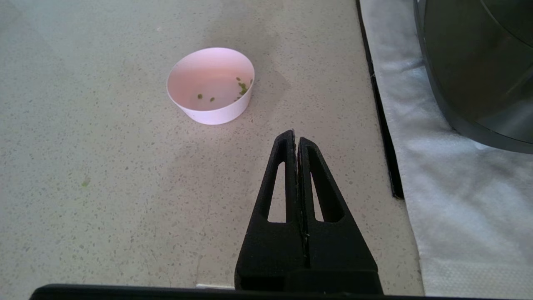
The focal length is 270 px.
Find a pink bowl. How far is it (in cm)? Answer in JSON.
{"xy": [210, 82], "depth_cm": 40.5}
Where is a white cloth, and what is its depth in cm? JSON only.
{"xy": [467, 179], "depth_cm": 31.5}
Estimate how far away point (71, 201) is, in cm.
32.6
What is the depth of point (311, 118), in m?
0.379
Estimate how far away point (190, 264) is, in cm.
28.6
